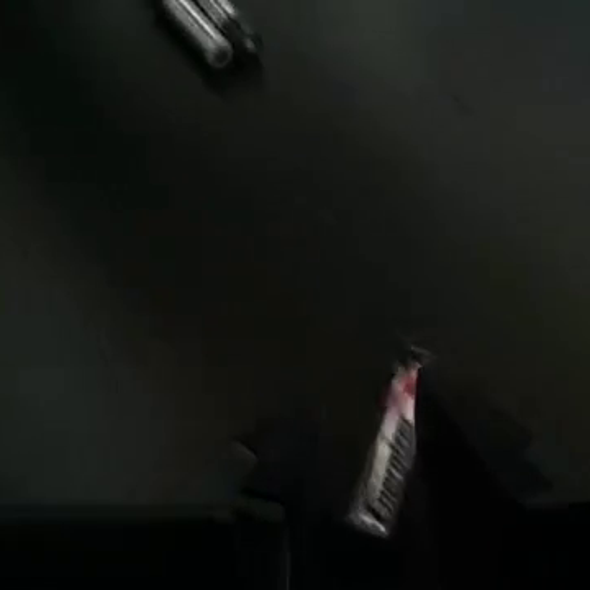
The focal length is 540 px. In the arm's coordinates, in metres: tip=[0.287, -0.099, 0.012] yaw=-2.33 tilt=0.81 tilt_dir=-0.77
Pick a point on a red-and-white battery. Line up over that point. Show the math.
Red-and-white battery: at (387, 451)
Where the gripper would land: (353, 415)
Error right in the image ≈ 0.008 m
Error up in the image ≈ -0.009 m
Image right, in the arm's axes = (cos(yaw), sin(yaw)) = (cos(-2.33), sin(-2.33)) = (-0.688, -0.725)
Image up, in the arm's axes = (-sin(yaw), cos(yaw)) = (0.725, -0.688)
Move = error right * image right + error up * image up = 0.008 * (-0.688, -0.725) + (-0.009) * (0.725, -0.688) = (-0.012, 0.000) m
Target = tip + move = (0.287, -0.099) + (-0.012, 0.000) = (0.275, -0.099) m
Length of the move = sqrt((-0.012)^2 + 0.000^2) = 0.012 m
Lined up before the move (within 0.02 m)? 0.012 < 0.02, so yes
